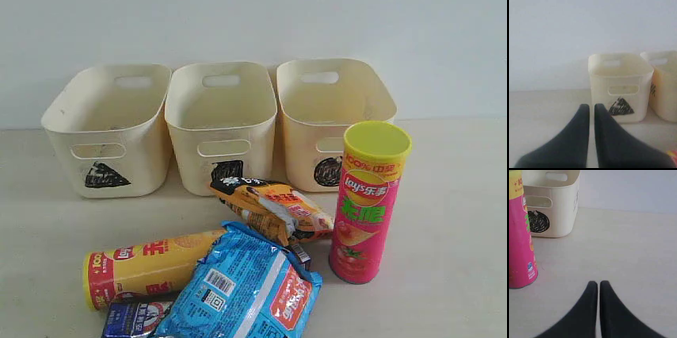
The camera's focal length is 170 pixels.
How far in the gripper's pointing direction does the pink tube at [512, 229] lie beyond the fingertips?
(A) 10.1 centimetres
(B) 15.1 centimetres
B
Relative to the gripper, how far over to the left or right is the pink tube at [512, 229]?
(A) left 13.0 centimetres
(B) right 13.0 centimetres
A
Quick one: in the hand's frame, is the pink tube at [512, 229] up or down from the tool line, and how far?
Up 0.6 centimetres.
